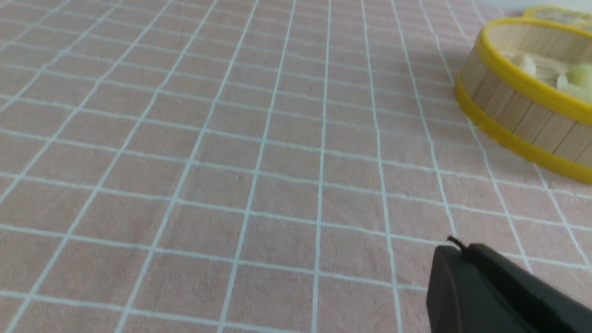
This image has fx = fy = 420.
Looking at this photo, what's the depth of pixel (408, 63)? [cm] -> Looks like 54 cm.
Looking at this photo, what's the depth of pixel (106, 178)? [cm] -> Looks like 29 cm.
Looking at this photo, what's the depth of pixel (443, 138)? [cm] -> Looks like 41 cm.
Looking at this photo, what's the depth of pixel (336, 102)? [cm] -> Looks like 43 cm.
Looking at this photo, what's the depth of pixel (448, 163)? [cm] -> Looks like 38 cm.
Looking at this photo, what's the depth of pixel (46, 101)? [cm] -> Looks like 34 cm.
